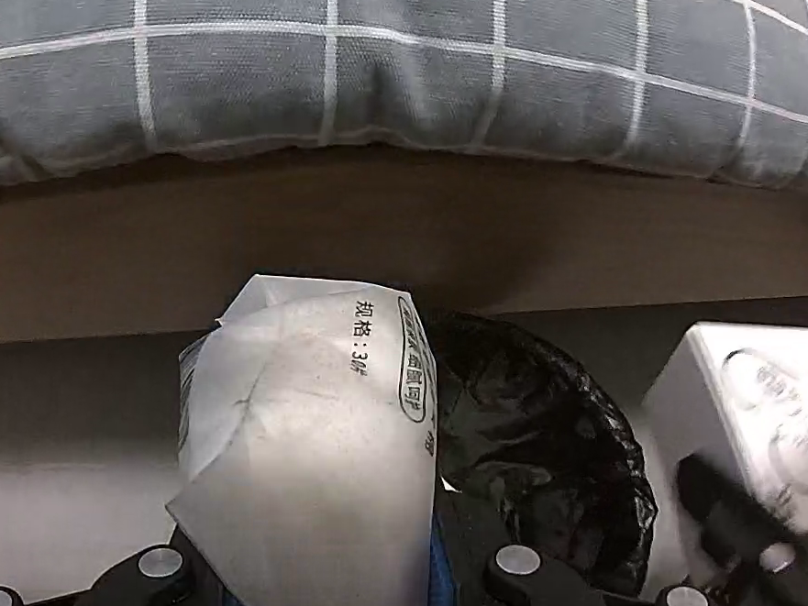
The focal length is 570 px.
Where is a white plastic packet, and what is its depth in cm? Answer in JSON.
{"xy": [307, 428], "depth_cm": 7.9}
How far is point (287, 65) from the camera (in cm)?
13.3
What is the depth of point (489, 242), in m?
0.269
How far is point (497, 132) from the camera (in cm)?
15.5
